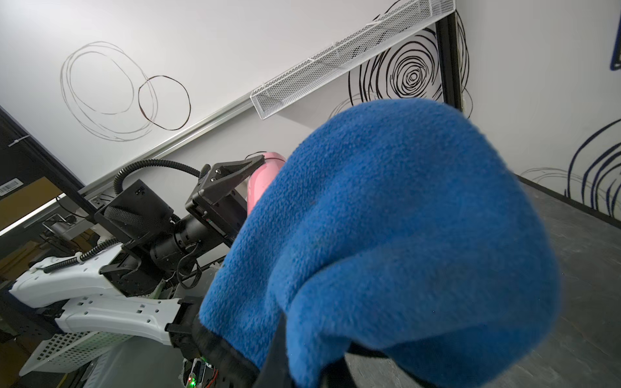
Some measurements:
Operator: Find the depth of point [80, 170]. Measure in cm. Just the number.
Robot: 56.0
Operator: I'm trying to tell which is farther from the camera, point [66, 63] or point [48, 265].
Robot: point [66, 63]
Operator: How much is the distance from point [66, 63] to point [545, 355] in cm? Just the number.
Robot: 97.6
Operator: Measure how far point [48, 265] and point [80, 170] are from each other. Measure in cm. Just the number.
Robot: 33.5
